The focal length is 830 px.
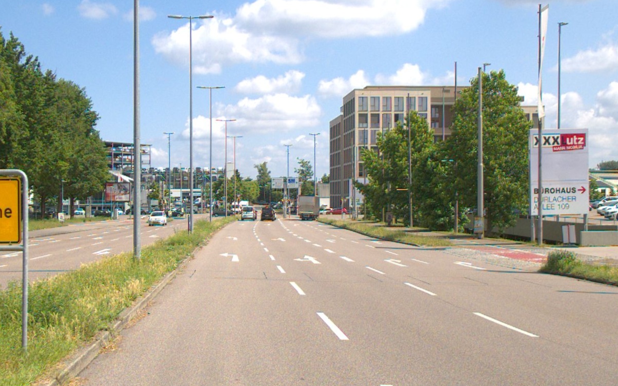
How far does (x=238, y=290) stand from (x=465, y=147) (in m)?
37.8

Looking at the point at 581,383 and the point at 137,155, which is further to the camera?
the point at 137,155

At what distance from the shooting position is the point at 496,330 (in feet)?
38.5

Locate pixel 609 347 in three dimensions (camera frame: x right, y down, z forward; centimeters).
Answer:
(340, 168, 962)

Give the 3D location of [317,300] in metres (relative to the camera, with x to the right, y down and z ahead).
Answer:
(0.14, 1.87, 15.16)

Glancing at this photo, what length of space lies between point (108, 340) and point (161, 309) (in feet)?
12.2

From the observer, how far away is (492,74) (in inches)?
2089

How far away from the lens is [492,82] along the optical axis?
175 ft

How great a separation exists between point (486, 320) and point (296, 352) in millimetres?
4757

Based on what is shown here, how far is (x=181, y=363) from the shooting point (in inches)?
320

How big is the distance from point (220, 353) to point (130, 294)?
474 cm

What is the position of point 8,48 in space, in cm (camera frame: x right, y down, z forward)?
(-2281, -1046, 6197)

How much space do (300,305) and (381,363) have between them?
5587 millimetres

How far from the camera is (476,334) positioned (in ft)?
37.0

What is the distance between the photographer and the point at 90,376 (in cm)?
747

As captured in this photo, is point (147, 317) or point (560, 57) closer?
point (147, 317)

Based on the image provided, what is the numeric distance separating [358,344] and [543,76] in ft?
108

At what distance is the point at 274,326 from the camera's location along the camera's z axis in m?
11.3

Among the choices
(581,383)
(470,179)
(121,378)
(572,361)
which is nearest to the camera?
(121,378)

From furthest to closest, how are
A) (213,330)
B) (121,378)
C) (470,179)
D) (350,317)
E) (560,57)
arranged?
(560,57) → (470,179) → (350,317) → (213,330) → (121,378)

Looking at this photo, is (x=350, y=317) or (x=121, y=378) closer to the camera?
(x=121, y=378)

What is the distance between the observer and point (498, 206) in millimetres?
52999

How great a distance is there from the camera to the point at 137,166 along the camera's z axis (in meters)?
20.7
